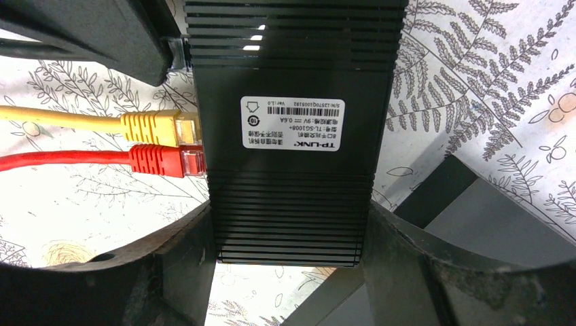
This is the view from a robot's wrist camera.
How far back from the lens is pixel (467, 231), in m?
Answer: 0.127 m, roughly.
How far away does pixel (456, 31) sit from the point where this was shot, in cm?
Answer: Estimated at 11.8 cm.
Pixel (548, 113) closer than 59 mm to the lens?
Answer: No.
